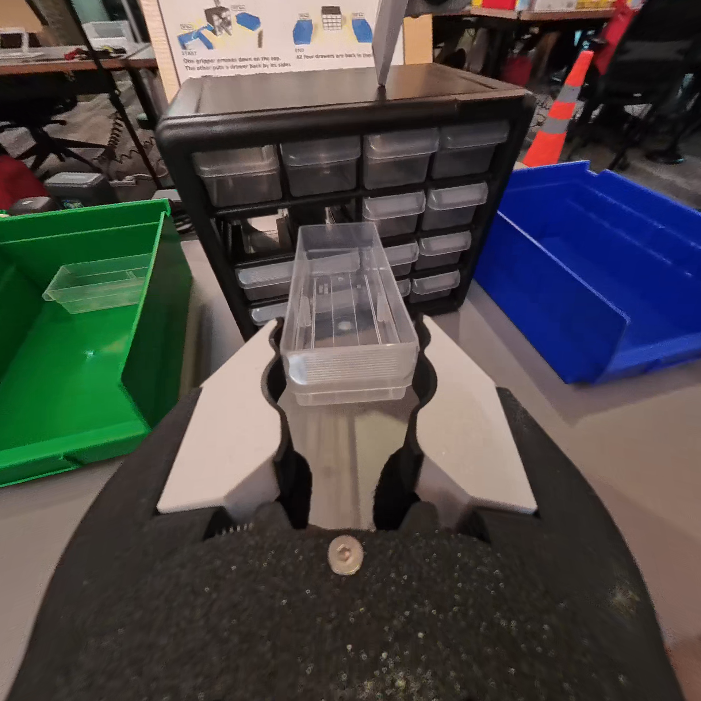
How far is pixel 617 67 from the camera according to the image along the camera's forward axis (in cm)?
182.9

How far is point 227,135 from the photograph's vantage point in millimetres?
181

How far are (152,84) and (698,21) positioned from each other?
11.053 ft

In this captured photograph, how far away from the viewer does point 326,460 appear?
261 mm

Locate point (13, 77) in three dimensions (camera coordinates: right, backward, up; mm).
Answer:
(-1864, -1628, 1513)

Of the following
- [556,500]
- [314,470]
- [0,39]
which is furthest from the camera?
[0,39]

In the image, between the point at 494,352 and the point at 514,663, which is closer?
the point at 514,663

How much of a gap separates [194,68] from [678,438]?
64.5 centimetres

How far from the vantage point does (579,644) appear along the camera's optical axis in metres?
0.04

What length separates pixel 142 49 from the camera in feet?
5.73

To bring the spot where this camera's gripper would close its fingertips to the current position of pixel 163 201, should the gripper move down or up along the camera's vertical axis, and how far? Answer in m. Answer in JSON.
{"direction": "up", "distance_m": 0.169}

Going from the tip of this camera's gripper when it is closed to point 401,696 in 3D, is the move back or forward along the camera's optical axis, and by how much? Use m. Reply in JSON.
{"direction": "back", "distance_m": 0.116}

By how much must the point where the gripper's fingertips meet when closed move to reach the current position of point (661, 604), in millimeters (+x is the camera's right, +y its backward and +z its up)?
(209, -45, -185)

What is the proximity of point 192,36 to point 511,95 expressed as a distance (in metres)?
0.37

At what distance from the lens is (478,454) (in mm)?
72

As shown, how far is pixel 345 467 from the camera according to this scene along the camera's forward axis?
257mm

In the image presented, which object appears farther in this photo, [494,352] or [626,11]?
[626,11]

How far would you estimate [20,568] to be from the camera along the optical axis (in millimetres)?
214

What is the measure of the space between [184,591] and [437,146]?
0.27 metres

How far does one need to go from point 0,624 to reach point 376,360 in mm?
312

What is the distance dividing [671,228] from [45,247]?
29.75 inches

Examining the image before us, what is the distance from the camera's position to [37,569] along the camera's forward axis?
0.703ft

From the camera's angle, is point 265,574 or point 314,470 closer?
point 265,574

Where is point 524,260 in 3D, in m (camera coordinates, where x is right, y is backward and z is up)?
(0.185, -0.312, 0.096)

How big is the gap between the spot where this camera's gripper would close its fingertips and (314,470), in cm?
16.1

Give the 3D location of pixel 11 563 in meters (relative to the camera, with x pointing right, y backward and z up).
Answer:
(-0.249, -0.216, -0.157)

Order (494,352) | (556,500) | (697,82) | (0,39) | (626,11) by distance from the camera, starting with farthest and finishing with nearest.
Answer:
1. (697,82)
2. (626,11)
3. (0,39)
4. (494,352)
5. (556,500)
